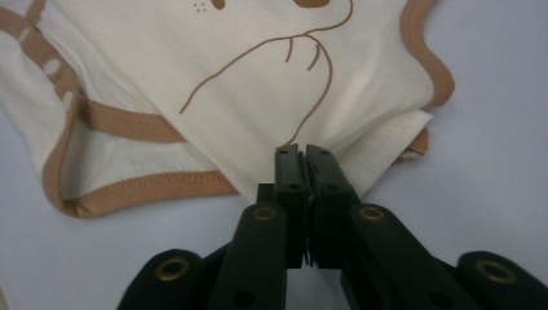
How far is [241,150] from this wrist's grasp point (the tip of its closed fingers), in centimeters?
2.5

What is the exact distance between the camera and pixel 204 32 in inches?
5.79

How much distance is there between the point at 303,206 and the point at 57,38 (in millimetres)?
158

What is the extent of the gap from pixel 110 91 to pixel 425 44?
15.4 cm

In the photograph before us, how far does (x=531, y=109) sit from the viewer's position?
12.3 centimetres

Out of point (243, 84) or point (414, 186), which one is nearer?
point (414, 186)

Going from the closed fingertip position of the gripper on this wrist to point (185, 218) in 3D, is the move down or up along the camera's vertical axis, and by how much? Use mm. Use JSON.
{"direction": "down", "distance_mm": 18}

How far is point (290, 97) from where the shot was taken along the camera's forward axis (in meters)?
0.128

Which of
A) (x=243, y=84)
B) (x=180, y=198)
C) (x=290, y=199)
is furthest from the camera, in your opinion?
(x=243, y=84)

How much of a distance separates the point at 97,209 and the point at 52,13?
12.3cm

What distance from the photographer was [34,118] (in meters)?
0.127

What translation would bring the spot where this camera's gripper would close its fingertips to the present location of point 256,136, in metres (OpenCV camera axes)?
(-0.016, -0.014, 0.008)

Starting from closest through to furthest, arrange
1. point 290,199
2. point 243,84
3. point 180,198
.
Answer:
point 290,199 → point 180,198 → point 243,84

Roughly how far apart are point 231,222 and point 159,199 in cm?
3.0

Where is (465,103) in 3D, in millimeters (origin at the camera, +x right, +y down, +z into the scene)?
(86, -23, 125)

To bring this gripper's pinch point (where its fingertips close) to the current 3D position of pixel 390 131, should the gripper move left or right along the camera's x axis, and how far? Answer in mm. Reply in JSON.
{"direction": "right", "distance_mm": 33}

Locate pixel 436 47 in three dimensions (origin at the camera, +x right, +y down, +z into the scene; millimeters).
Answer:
(81, -53, 138)

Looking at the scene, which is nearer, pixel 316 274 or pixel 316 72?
pixel 316 274

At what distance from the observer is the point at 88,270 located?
10.0 centimetres

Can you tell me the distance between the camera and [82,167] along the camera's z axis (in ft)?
0.375

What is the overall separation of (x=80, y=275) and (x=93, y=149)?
5.0 cm

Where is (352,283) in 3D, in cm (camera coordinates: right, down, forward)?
(1.9, 3.2, 6.9)

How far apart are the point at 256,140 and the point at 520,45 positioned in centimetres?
13.8

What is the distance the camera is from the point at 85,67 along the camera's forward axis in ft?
0.450

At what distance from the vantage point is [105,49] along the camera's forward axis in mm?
143

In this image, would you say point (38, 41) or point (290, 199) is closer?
point (290, 199)

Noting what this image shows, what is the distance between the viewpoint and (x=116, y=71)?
0.450 feet
